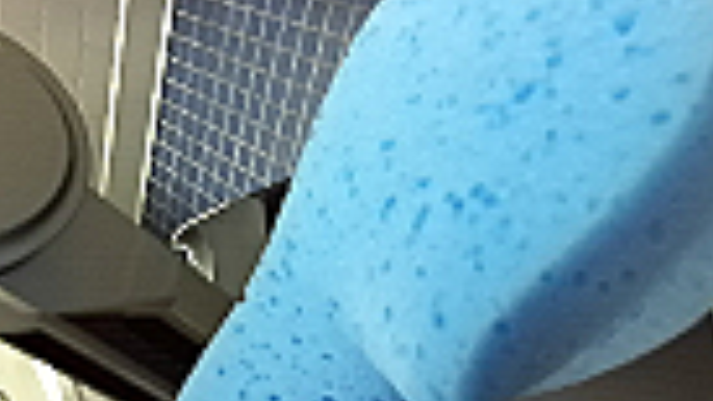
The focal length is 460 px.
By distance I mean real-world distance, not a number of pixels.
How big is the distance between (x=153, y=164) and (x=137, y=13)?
0.36 metres

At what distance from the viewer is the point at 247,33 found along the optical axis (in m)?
0.93

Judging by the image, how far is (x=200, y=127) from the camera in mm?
1048

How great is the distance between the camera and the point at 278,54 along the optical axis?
88.0 cm

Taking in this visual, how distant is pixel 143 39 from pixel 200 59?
0.17 m

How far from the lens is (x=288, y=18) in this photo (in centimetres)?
85.7

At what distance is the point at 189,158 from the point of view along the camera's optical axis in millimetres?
1080

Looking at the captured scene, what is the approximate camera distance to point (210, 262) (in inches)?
23.84

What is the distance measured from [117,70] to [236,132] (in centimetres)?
34.3

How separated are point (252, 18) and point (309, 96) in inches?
8.78

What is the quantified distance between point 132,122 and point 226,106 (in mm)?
304

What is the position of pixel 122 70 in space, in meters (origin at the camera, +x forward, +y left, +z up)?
(1.061, 0.542, 0.301)

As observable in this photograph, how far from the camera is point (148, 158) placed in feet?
3.91

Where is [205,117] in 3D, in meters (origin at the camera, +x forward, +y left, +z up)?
(1.034, 0.341, 0.188)

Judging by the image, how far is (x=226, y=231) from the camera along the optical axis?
1.936 ft

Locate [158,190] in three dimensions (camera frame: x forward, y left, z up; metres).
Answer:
(1.175, 0.511, 0.026)

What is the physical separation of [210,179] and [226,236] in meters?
0.49

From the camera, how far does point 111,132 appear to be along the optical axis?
109.5cm
